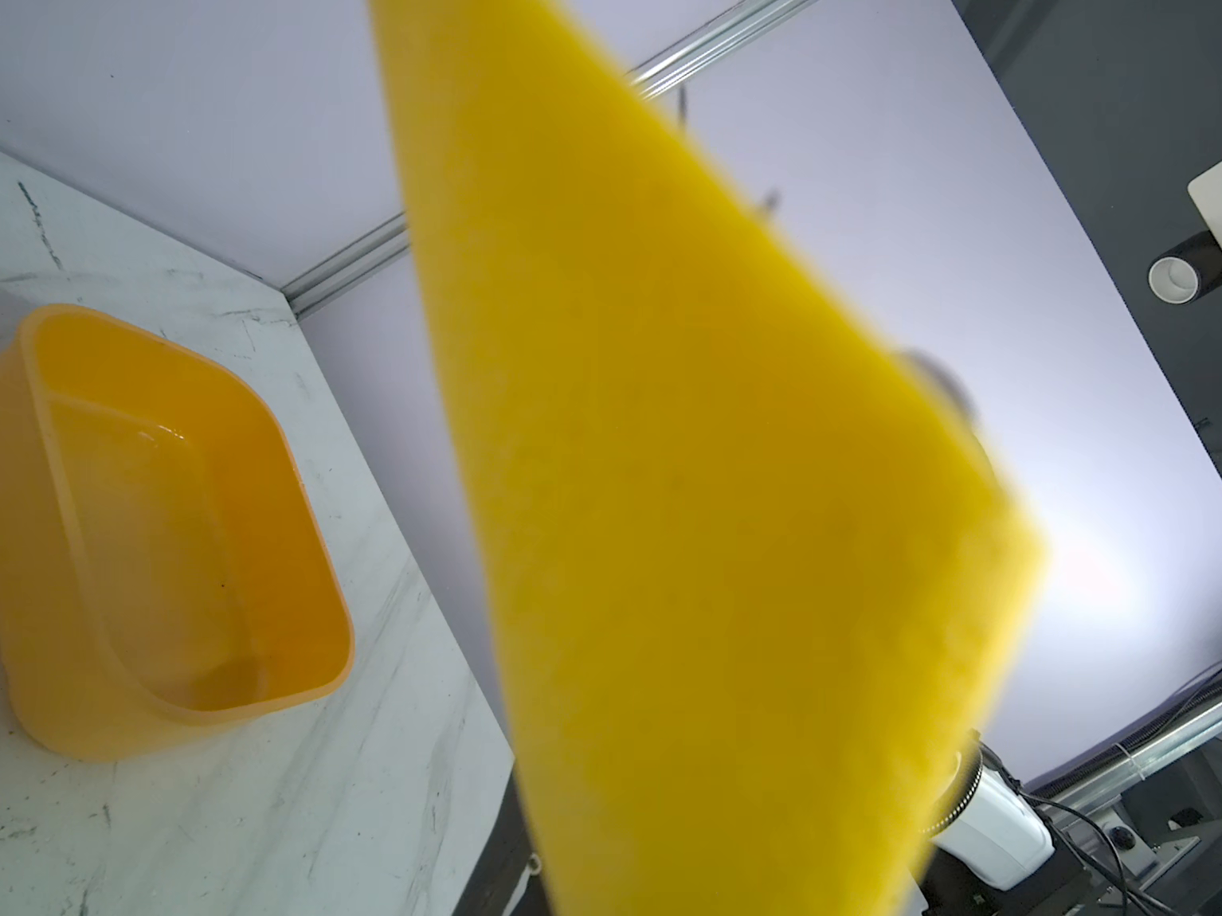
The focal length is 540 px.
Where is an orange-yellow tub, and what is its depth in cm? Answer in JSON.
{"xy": [172, 622], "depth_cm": 33.9}
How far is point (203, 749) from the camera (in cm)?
32.0
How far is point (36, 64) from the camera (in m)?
0.387
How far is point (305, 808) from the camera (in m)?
0.361
